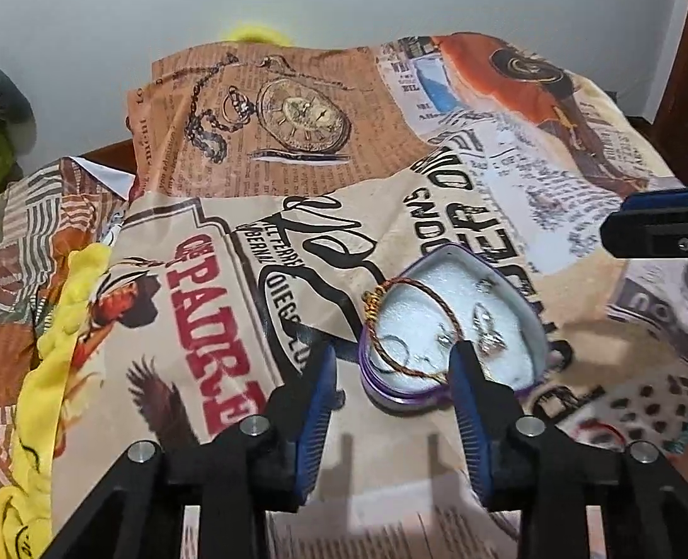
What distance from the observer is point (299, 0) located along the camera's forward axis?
1023 mm

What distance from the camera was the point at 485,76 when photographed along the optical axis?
57.2 centimetres

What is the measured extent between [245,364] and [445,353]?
0.369ft

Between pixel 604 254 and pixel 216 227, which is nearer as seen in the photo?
pixel 604 254

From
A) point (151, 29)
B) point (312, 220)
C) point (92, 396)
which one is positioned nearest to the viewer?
point (92, 396)

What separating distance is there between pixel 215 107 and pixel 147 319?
0.30m

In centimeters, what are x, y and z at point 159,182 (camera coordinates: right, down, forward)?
(-20.3, -10.1, 37.8)

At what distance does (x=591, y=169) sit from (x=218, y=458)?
1.581 feet

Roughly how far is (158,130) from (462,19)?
126.2cm

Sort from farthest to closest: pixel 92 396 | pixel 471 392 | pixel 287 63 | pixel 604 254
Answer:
pixel 287 63 > pixel 604 254 > pixel 92 396 > pixel 471 392

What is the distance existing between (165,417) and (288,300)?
0.10 meters

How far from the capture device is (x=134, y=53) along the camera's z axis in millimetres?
1008

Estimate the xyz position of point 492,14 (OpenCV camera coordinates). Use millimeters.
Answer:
(536, -1009, 1143)

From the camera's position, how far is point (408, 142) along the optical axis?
485 millimetres

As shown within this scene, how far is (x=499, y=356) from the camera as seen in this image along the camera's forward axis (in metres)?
0.19

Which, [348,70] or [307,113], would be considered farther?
[348,70]

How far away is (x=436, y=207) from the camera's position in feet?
0.95

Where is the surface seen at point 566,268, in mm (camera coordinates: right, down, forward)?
(160, -7, 247)

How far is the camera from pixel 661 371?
0.517ft

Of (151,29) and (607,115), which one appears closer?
(607,115)

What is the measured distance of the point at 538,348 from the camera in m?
0.19

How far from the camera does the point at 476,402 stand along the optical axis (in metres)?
0.09

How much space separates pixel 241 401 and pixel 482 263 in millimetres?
159
